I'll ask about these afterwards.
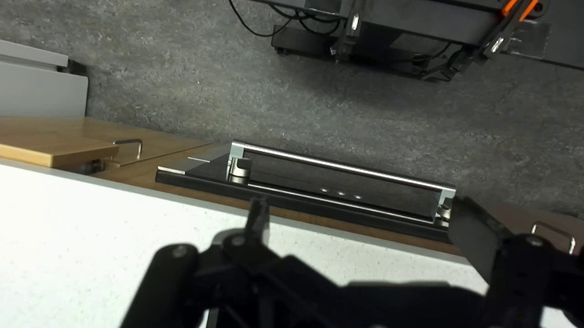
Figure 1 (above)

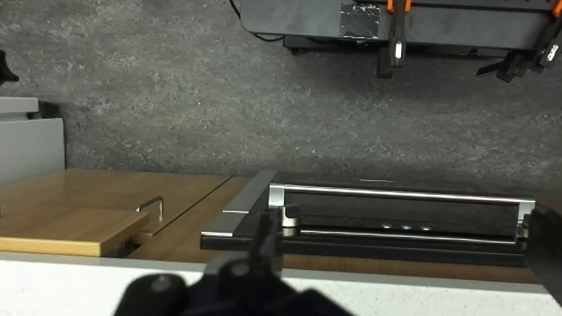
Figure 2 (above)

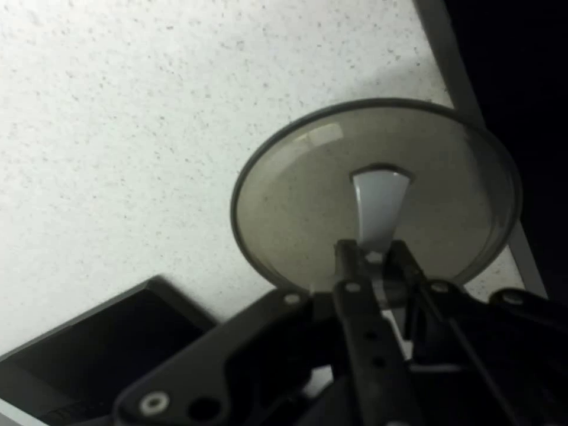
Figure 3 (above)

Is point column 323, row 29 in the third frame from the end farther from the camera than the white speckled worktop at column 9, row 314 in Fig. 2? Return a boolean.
True
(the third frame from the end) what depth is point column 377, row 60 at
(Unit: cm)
110.5 centimetres.
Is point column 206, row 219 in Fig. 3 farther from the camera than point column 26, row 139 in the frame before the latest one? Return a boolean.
False
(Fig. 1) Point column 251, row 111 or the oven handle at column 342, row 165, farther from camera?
Point column 251, row 111.
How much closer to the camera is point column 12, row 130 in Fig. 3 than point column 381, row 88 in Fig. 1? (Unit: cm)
87.2 centimetres.
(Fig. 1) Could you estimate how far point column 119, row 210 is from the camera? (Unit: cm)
38.4 centimetres.
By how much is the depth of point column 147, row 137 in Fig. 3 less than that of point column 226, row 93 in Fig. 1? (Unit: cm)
93.3 centimetres.
